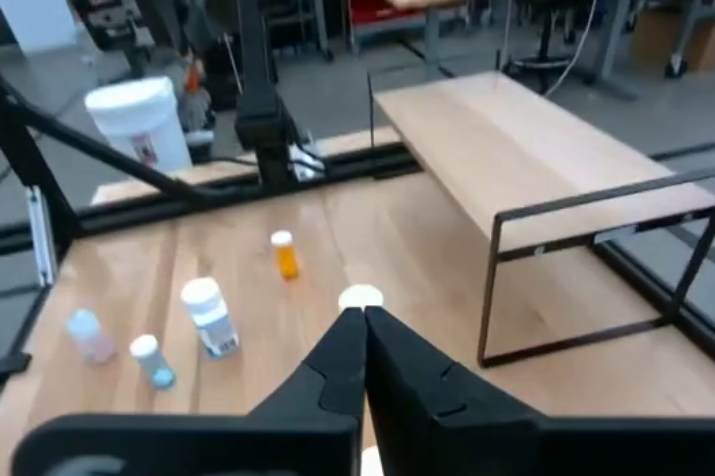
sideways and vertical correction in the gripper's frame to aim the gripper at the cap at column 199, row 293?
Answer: 5.3 inches left; 5.9 inches down
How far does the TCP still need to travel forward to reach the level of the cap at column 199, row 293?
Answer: 12.4 inches
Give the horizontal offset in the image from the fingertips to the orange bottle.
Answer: 2.3 inches left
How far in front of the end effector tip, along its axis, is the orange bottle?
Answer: 16.8 inches
